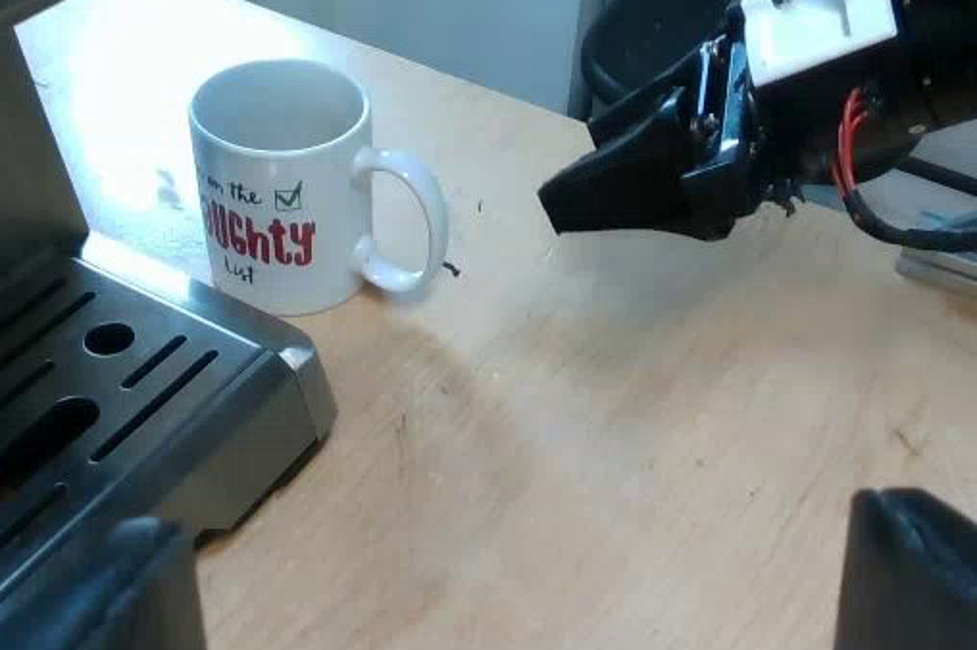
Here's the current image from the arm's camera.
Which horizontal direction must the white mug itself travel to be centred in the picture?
right

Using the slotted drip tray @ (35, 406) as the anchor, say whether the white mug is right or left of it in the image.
right

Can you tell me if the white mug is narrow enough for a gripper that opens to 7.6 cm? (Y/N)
N

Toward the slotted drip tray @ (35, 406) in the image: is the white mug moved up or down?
down

